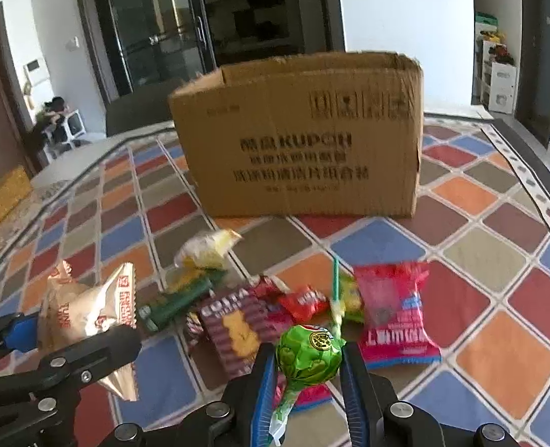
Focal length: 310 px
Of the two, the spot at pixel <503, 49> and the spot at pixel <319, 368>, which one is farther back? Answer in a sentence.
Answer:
Between the spot at pixel <319, 368> and the spot at pixel <503, 49>, the one that lies farther from the camera is the spot at pixel <503, 49>.
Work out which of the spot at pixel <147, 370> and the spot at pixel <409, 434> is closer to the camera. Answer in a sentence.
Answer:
For the spot at pixel <147, 370> versus the spot at pixel <409, 434>, closer to the camera is the spot at pixel <409, 434>.
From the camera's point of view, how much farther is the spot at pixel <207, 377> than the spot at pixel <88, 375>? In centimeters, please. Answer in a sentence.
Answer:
The depth offset of the spot at pixel <207, 377> relative to the spot at pixel <88, 375> is 10 cm.
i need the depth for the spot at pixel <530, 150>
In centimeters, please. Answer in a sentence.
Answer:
The camera depth at the spot at pixel <530, 150> is 38 cm.
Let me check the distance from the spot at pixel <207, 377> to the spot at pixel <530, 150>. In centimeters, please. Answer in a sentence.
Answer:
Going straight from the spot at pixel <207, 377> to the spot at pixel <530, 150> covers 56 cm.
